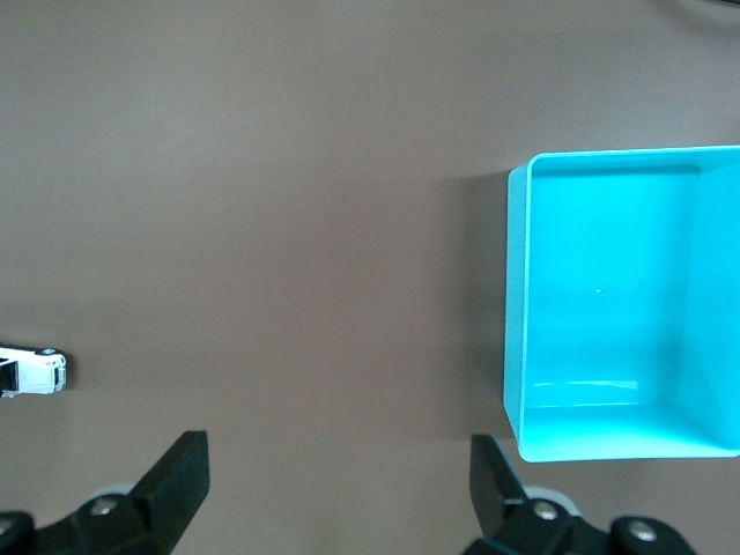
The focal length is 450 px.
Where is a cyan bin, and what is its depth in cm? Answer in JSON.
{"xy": [515, 348], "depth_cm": 49.6}
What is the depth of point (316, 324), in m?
0.56
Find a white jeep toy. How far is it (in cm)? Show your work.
Location: (34, 372)
Edge pixels: (33, 348), (33, 393)
Size in pixels = 393 - 348 = 45 px
Physical size: about 5.5 cm
Distance = focal length * physical size / size in pixels = 450 * 5.5 / 45 = 55.0 cm
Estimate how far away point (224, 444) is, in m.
0.59
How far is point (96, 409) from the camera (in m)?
0.58
